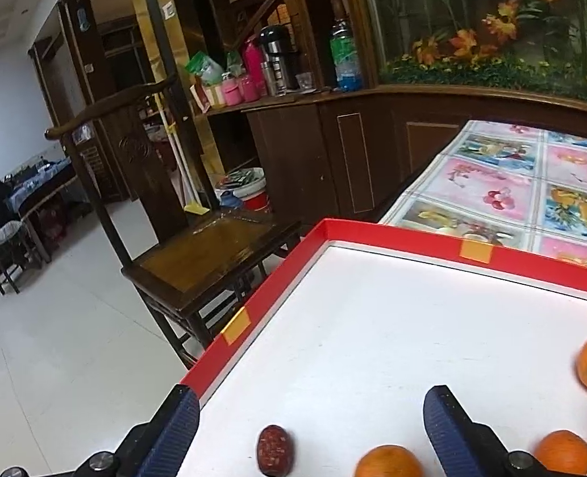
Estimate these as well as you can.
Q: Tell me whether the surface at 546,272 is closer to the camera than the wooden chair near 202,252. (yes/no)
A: Yes.
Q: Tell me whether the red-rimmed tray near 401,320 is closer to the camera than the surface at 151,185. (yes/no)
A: Yes.
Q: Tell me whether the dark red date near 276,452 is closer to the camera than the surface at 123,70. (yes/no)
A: Yes.
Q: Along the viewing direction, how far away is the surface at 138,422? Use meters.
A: Approx. 1.077 m.
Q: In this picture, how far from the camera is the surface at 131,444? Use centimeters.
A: Approx. 7.2 cm.
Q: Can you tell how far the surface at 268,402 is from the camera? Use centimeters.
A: Approx. 19.3 cm.
